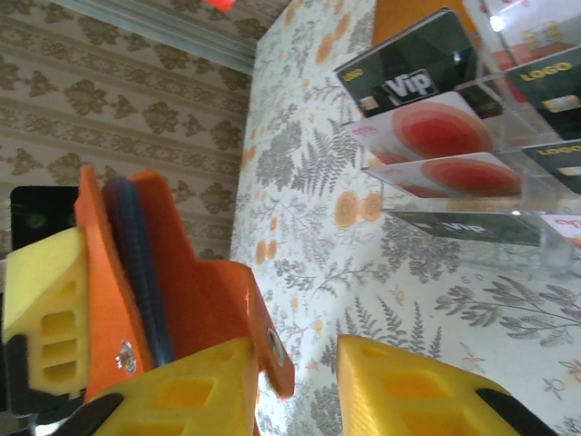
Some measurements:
The camera depth at pixel (289, 325) is 0.45 meters.
Looking at pixel (506, 216) and pixel (92, 238), what sits nearer the lens is pixel (92, 238).
Looking at pixel (9, 281) and pixel (237, 160), the one further back is pixel (237, 160).
Of pixel (238, 248) and pixel (19, 363), the one in front from the camera's view is pixel (19, 363).
